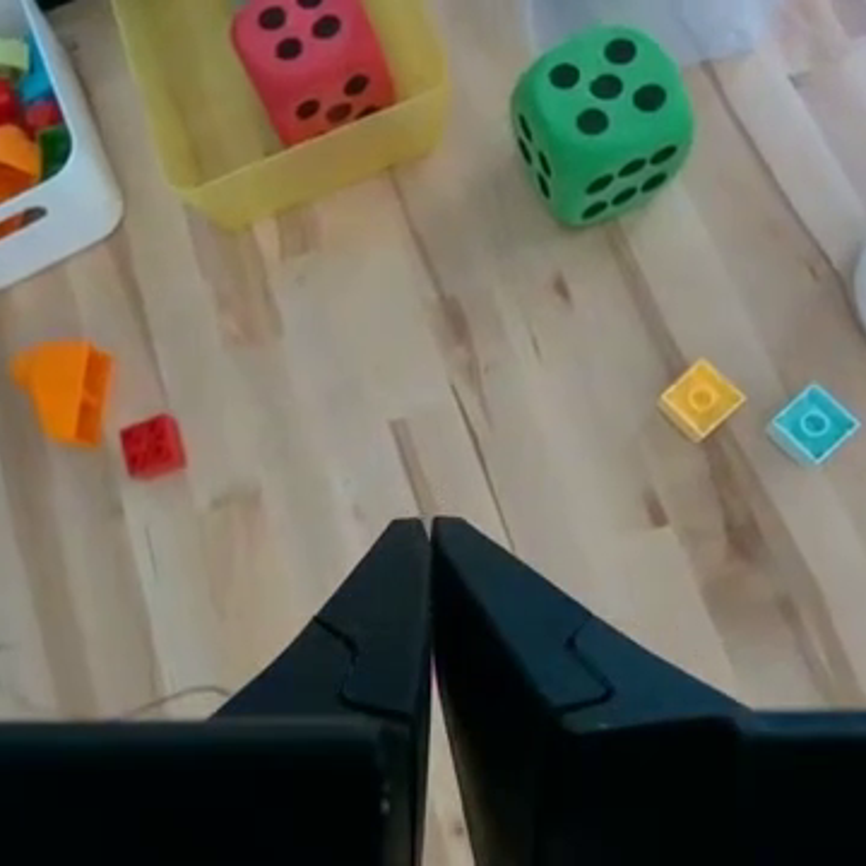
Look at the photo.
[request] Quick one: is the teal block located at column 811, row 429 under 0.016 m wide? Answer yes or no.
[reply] no
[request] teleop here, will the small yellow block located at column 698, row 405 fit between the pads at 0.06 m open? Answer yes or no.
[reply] yes
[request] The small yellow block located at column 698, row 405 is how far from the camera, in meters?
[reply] 0.432
